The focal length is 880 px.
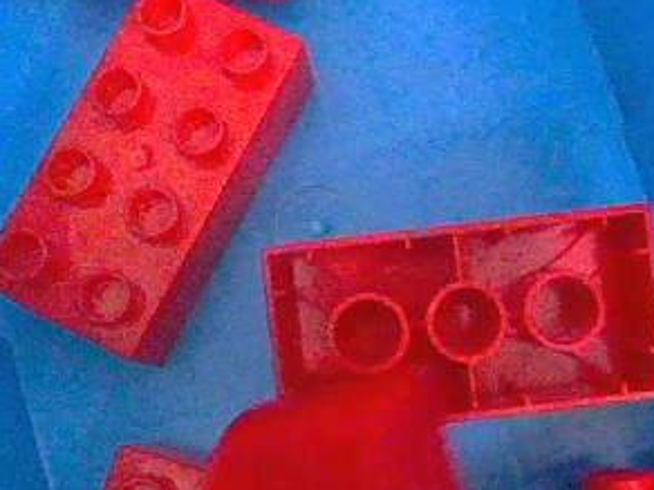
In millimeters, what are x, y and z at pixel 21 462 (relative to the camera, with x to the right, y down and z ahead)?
(-53, 38, 157)

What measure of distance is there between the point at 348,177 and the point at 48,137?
59mm

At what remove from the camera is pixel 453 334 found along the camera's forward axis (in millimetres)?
138

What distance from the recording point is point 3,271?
0.150 meters

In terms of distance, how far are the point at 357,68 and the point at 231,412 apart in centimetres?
7.1

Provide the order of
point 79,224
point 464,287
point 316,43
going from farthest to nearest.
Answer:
point 316,43 > point 79,224 > point 464,287

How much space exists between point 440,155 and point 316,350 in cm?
4.9

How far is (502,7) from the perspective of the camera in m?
0.174

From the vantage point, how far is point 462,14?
175 mm

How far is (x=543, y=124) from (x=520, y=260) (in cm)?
4.0

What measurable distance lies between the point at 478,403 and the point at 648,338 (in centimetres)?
2.9

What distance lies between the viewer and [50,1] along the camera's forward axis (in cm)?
18.2

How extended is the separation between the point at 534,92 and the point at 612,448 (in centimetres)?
7.0

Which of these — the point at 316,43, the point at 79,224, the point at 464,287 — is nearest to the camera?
the point at 464,287

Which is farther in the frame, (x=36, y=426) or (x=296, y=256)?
(x=36, y=426)

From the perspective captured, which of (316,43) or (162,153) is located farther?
(316,43)

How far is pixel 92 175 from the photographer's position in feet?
0.495

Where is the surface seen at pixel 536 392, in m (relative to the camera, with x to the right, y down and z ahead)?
(0.033, 0.023, 0.136)

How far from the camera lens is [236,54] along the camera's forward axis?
0.520 ft

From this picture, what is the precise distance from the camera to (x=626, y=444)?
156mm

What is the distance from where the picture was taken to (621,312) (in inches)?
5.47

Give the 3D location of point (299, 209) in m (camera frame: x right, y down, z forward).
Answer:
(-0.005, -0.007, 0.170)

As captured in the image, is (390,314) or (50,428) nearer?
(390,314)
